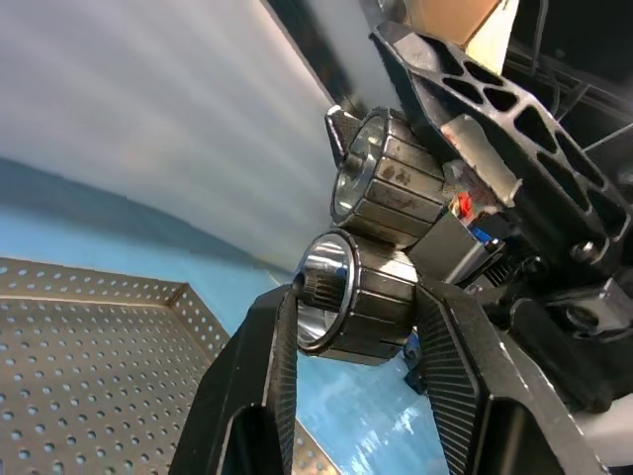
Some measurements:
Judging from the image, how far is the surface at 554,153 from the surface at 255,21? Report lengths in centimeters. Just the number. 63
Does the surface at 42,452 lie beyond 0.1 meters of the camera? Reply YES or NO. YES
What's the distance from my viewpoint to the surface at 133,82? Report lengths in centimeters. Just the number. 56
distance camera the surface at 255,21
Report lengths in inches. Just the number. 24
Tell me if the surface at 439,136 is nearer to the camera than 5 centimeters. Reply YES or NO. NO
